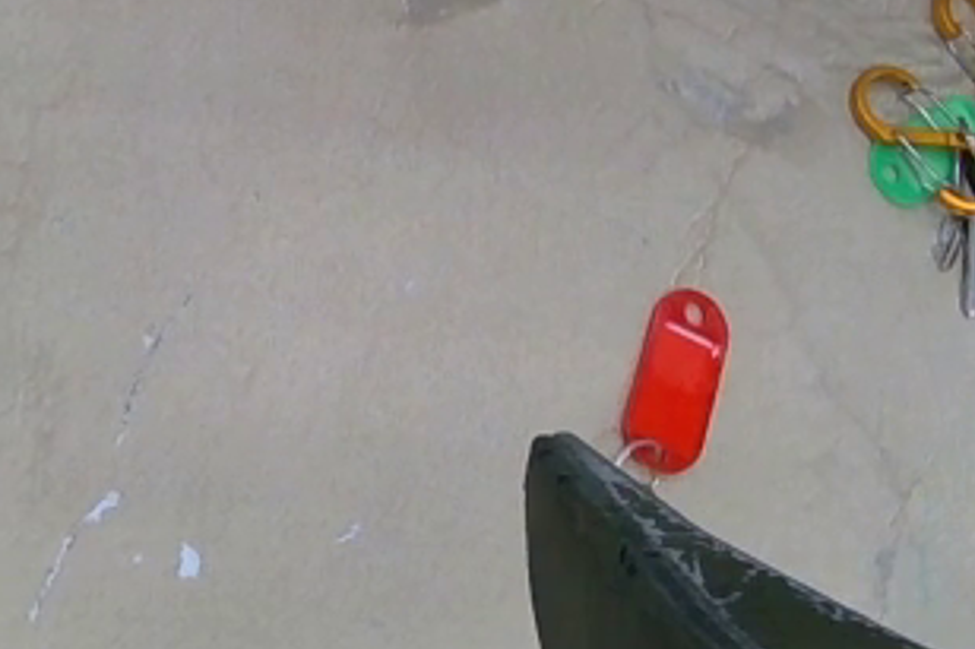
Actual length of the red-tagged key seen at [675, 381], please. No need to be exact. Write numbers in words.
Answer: Five centimetres
